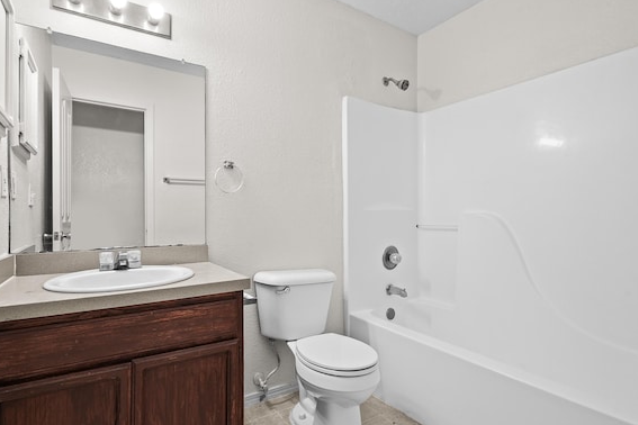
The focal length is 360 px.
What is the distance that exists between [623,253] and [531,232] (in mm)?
425

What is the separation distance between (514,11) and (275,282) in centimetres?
217

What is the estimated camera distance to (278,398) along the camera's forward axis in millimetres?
2115

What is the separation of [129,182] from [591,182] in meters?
2.28

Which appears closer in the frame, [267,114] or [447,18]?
[267,114]

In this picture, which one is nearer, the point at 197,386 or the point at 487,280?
the point at 197,386

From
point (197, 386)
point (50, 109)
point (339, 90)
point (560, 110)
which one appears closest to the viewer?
point (197, 386)

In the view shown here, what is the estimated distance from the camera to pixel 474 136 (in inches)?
96.4

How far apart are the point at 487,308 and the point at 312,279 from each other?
1.11m

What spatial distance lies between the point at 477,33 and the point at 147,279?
2509mm

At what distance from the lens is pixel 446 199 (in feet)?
8.56

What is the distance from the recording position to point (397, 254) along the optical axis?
250 centimetres

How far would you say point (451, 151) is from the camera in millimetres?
2586

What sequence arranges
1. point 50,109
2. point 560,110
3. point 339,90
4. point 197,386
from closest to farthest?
point 197,386 < point 50,109 < point 560,110 < point 339,90

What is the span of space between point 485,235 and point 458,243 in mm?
192

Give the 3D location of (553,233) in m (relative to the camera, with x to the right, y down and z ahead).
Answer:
(1.27, 0.11, 2.01)

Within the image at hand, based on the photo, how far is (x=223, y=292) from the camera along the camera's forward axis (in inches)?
53.3

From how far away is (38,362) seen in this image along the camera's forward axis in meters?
1.02

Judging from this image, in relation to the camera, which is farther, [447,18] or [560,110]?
[447,18]

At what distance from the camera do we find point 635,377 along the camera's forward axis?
1671 mm

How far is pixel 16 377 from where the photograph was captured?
99 centimetres

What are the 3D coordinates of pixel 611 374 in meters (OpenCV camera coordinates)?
(1.37, 0.76, 1.74)

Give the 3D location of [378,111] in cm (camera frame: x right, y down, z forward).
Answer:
(41, -70, 256)
